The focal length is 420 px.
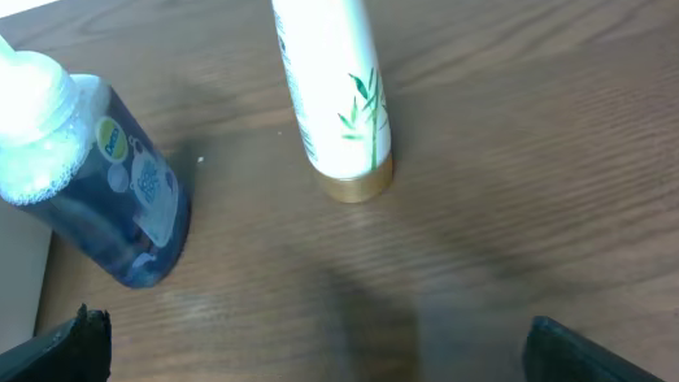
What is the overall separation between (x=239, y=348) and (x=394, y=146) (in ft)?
0.501

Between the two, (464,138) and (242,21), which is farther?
(242,21)

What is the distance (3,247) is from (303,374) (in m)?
0.190

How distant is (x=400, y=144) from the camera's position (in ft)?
0.900

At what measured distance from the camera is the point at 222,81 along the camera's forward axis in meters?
0.353

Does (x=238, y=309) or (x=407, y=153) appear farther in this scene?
(x=407, y=153)

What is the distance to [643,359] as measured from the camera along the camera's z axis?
18.1 centimetres

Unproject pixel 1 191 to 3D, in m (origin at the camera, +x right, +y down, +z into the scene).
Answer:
(-0.149, 0.000, 0.176)

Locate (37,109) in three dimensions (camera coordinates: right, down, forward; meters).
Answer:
(-0.126, -0.034, 0.167)

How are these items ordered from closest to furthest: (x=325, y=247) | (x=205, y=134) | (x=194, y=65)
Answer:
(x=325, y=247)
(x=205, y=134)
(x=194, y=65)

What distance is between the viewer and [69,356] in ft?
0.252

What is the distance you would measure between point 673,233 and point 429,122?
140 millimetres

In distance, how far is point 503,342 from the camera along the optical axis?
19.4cm

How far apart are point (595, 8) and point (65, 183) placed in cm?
36.4

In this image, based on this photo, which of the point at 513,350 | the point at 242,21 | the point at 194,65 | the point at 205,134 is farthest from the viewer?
the point at 242,21

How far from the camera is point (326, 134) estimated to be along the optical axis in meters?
0.208

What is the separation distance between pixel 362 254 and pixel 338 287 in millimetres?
23

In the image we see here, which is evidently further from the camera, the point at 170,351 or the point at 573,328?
the point at 170,351

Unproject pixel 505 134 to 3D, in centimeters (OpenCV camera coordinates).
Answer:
(10.2, -3.5, 26.4)

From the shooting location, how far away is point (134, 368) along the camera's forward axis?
215 mm

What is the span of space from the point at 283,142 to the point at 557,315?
0.193m

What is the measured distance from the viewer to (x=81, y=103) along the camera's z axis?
18.7 cm

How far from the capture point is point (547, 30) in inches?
12.39
